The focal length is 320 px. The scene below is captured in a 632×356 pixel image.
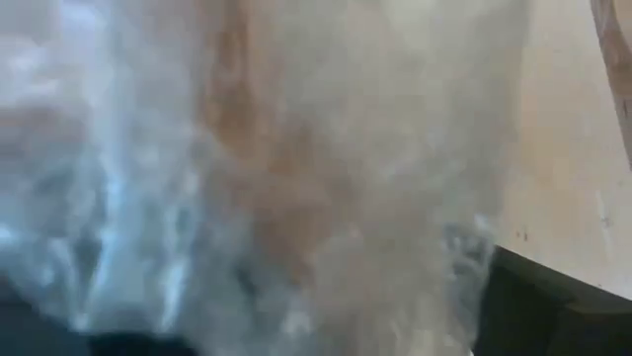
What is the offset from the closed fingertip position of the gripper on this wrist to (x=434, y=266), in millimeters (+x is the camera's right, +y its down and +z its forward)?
(39, 18, 26)

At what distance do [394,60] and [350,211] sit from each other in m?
0.067

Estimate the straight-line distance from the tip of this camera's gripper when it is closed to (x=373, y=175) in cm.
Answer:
3.7

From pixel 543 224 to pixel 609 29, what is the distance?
3.66 inches

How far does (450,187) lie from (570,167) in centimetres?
5.7

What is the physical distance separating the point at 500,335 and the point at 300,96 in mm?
106

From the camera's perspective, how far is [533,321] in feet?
0.208

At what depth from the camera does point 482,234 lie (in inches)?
5.59

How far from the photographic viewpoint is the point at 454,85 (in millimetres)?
140

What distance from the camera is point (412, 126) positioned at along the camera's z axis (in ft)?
0.451

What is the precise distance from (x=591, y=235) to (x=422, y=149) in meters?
0.087

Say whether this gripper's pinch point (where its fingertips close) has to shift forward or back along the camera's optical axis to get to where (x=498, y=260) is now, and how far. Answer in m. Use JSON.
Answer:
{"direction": "back", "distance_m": 0.032}

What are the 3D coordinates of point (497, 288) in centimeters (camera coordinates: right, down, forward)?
(4.2, 2.5, 7.4)

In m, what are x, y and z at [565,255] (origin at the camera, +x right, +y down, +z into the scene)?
(0.112, 0.034, 0.143)

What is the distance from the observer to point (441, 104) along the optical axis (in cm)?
13.9

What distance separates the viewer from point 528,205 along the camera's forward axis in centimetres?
14.4

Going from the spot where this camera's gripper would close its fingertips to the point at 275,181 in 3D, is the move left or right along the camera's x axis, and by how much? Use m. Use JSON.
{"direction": "left", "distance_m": 0.028}

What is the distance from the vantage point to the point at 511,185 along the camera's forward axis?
0.472 ft

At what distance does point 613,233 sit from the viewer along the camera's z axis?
143mm

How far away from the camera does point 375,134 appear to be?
0.447 feet

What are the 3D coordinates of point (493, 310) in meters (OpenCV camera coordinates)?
(0.043, 0.031, 0.076)

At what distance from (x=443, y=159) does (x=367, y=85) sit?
4.6 centimetres
